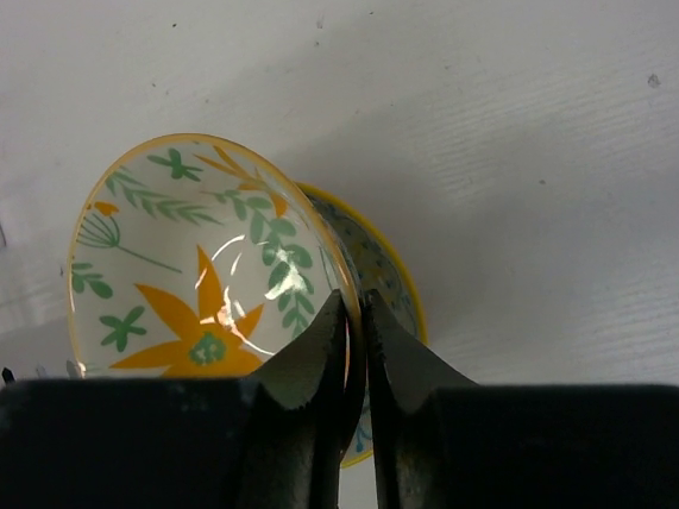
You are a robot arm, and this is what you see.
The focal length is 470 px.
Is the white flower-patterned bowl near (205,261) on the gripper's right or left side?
left
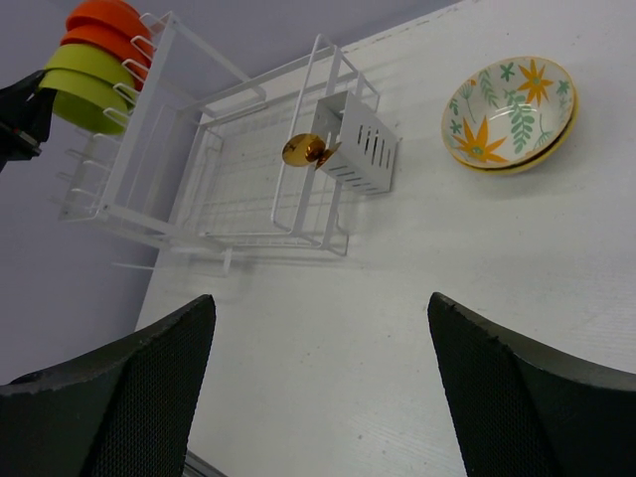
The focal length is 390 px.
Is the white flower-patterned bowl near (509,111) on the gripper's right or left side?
right
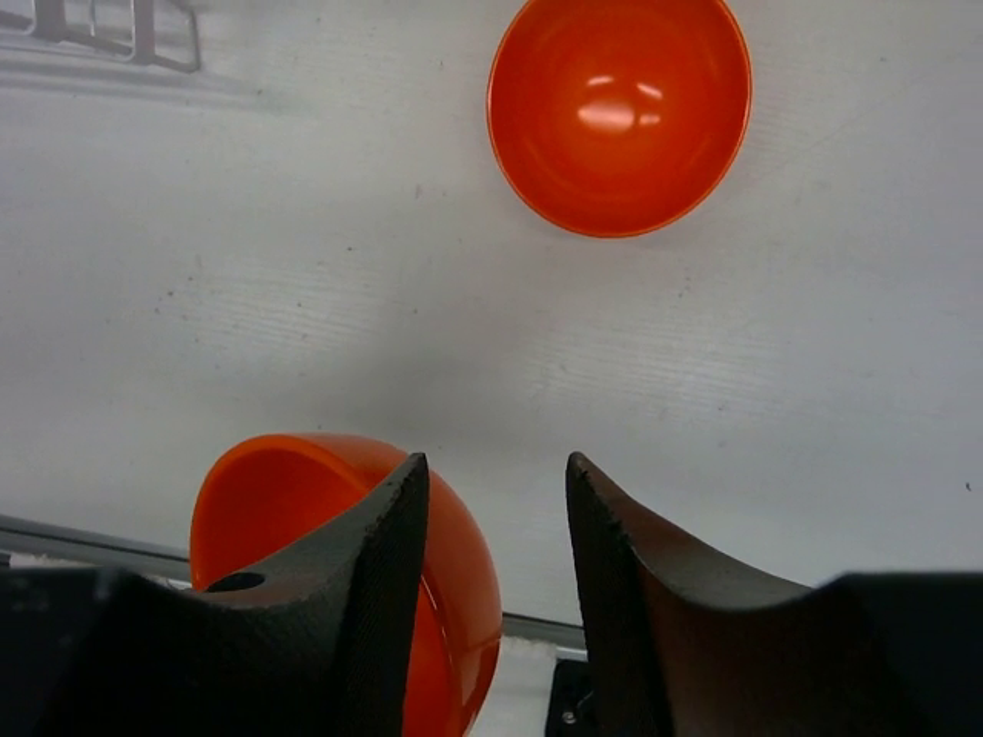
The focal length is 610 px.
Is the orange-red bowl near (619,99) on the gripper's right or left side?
right
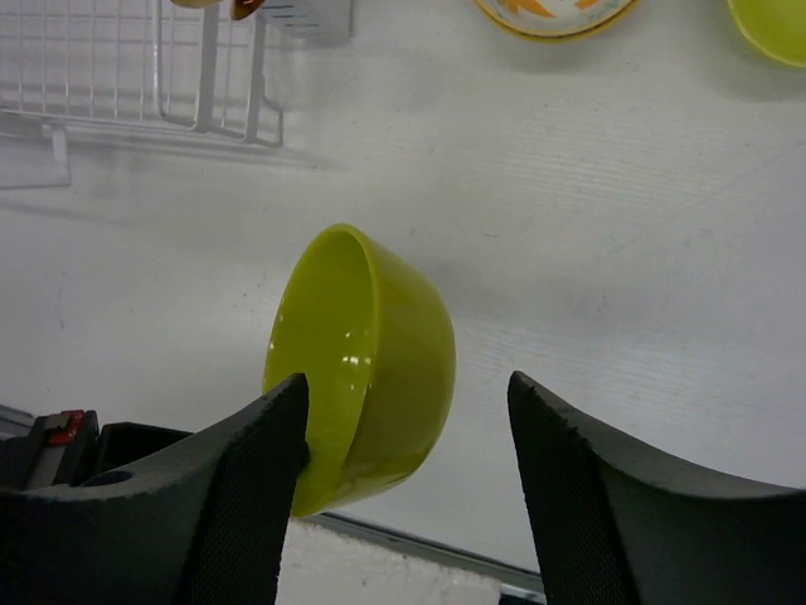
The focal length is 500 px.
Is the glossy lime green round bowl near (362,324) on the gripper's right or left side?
left
